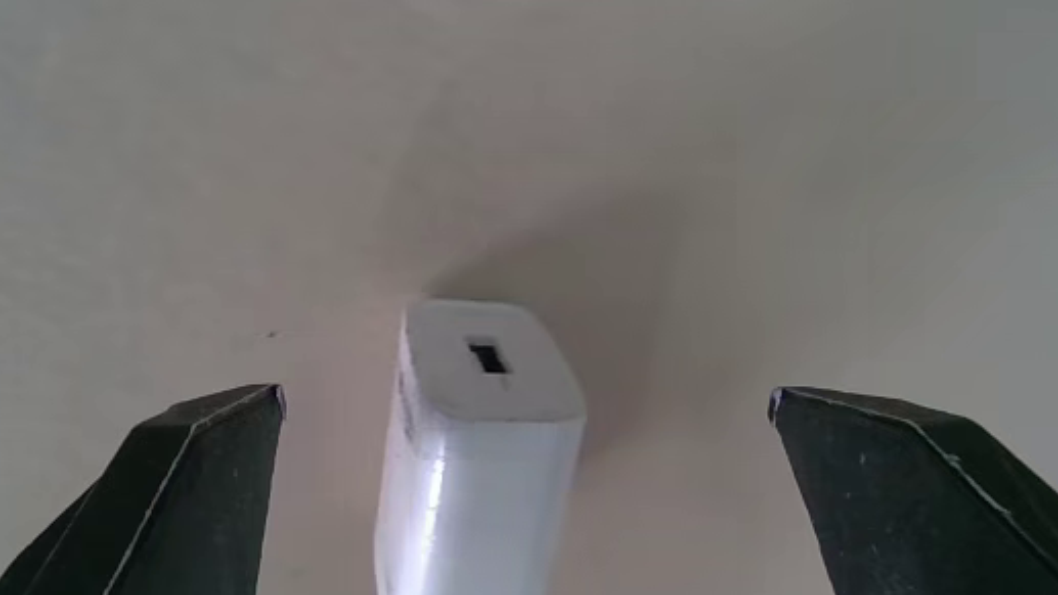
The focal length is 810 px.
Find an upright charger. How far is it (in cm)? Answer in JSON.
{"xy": [475, 483], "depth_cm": 11.2}
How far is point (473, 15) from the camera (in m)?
0.12
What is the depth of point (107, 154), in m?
0.12
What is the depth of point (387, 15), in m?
0.12
